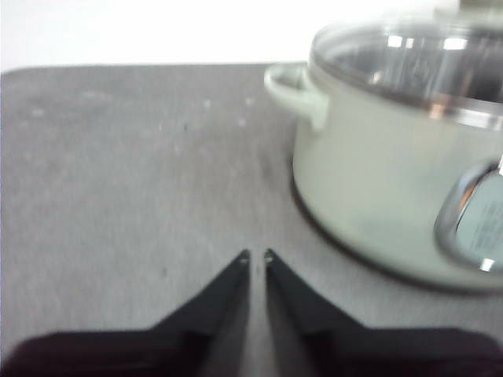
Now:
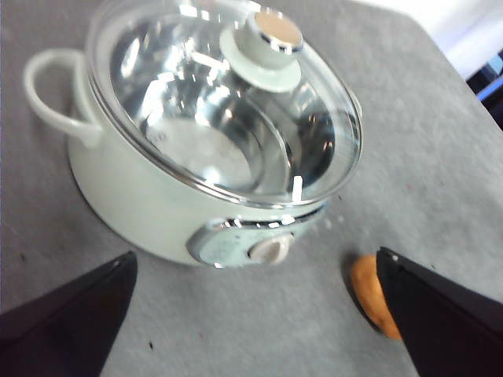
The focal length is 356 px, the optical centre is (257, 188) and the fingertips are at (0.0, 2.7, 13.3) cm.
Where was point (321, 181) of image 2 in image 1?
out of view
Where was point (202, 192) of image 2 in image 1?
[451, 124]
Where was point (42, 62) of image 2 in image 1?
[276, 71]
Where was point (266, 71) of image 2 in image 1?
[499, 11]
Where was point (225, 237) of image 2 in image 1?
[494, 193]
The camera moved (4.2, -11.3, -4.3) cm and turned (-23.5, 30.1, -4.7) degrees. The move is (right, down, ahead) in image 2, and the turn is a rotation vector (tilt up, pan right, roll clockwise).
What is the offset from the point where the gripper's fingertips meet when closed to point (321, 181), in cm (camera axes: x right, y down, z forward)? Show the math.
Same point in image 1: out of view, so can't triangulate
Depth by eye: about 28.2 cm
Right of the camera = (x - centre x) * depth / focal length = (321 - 257) * 28.2 / 356 = 5.1 cm
Down from the camera = (y - centre y) * depth / focal length = (181 - 188) * 28.2 / 356 = -0.6 cm
Offset = (right, down, depth) - fingertips = (5.1, -0.6, 28.2) - (0.0, 2.7, 13.3) = (5.1, -3.3, 14.9) cm
Would closing now pinch that exact spot? no
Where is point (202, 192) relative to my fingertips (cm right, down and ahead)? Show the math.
Same point in image 1: (451, 124)
Lens distortion: small
Corrected for the turn = (451, 124) rotated by (23.5, -30.1, 4.7) degrees = (269, -20)
Parallax in y = -20 - 192 = -212 px
Pixels from centre = -20 - 188 = -208 px
Depth = (focal length * move down - pixels from centre * move ahead) / parallax = (356 * (-11.3) - (-208) * (-4.3)) / (-212) = (-4022.8 - 894.4) / (-212) = -4917.2 / (-212) = 23.2 cm
Right of the camera = (x - centre x) * depth / focal length = (202 - 257) * 23.2 / 356 = -3.6 cm
Down from the camera = (y - centre y) * depth / focal length = (192 - 188) * 23.2 / 356 = 0.3 cm
Offset = (right, down, depth) - fingertips = (-3.6, 0.3, 23.2) - (0.0, 2.7, 13.3) = (-3.6, -2.4, 9.9) cm
Would closing now pinch that exact spot? no
